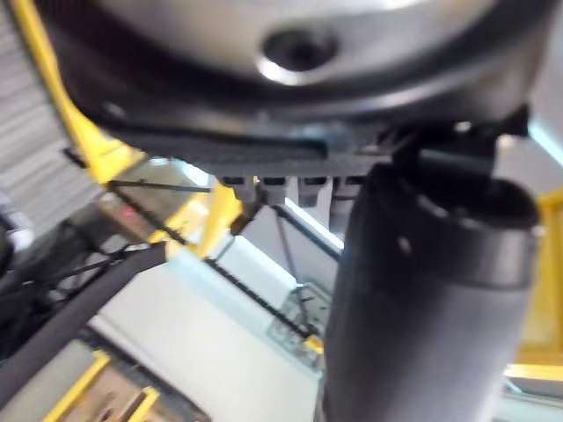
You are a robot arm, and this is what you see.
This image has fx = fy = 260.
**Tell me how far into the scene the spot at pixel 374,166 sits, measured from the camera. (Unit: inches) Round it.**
2

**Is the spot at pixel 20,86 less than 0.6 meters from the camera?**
no

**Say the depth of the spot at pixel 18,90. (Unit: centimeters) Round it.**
85

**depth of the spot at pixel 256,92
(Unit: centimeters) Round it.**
5

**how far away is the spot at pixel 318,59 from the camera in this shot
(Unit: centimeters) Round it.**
4

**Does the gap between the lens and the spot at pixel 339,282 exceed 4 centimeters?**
yes

